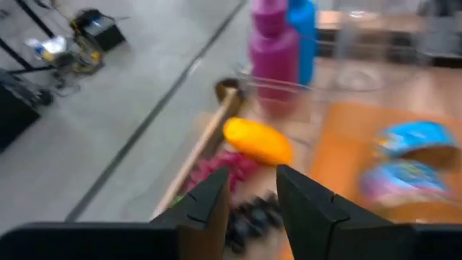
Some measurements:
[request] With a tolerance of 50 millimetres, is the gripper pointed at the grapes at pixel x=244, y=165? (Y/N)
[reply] N
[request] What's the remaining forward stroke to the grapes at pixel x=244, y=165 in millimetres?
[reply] 211
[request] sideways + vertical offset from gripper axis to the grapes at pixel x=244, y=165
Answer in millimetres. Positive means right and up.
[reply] 6, -107
